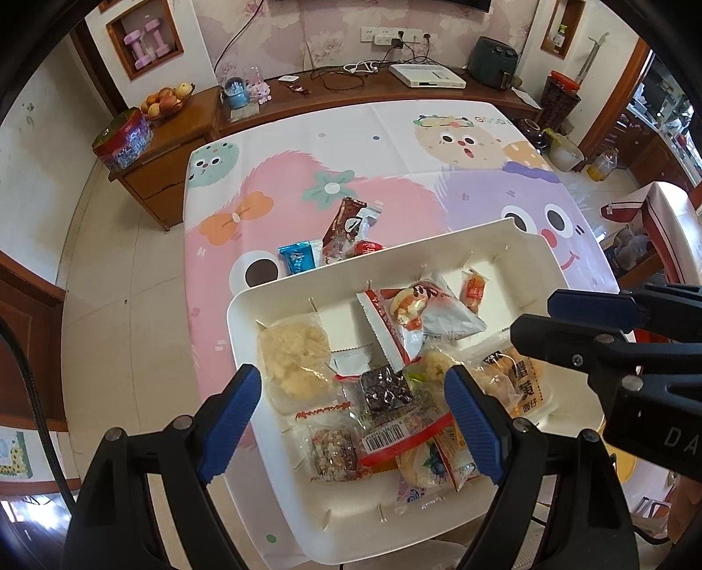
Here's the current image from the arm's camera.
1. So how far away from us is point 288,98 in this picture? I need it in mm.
It's about 882 millimetres away.
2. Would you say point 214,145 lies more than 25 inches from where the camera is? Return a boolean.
False
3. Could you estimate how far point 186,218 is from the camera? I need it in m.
Depth: 0.331 metres.
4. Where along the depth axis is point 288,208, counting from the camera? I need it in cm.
Close to 32.9 centimetres.
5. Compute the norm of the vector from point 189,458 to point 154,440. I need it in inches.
About 0.7 inches.
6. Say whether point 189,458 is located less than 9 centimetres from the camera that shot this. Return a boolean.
True
